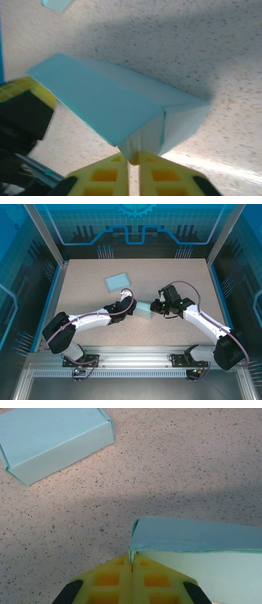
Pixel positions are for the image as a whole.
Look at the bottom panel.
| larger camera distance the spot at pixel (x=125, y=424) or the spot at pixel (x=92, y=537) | the spot at pixel (x=125, y=424) |
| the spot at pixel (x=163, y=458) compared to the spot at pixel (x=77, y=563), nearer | the spot at pixel (x=77, y=563) |
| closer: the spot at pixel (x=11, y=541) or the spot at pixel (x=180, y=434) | the spot at pixel (x=11, y=541) |
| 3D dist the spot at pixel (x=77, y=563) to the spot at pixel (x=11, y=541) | 0.093 meters |
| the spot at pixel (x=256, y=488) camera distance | 0.224 meters |
